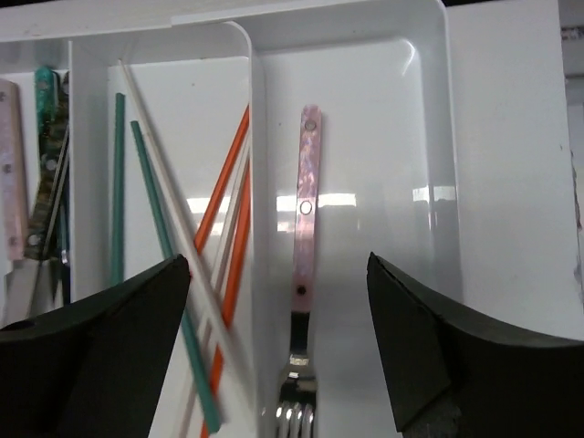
**Question:** Estimate how far from the lens pixel (349, 335) is.
**Answer:** I'd estimate 0.207 m.

**Question:** Tell me the distance from the viewpoint to pixel (43, 183).
**Answer:** Roughly 0.213 m from the viewpoint.

**Question:** How much distance separates the camera from pixel (212, 172)?
**Answer:** Close to 0.215 m.

**Question:** Please tell me the depth of pixel (260, 385) as seen from the camera.
**Answer:** Close to 0.209 m.

**Question:** For this image, determine the depth of pixel (495, 314).
**Answer:** The depth is 0.202 m.

**Question:** What's the depth to pixel (256, 260)?
**Answer:** It's 0.199 m away.

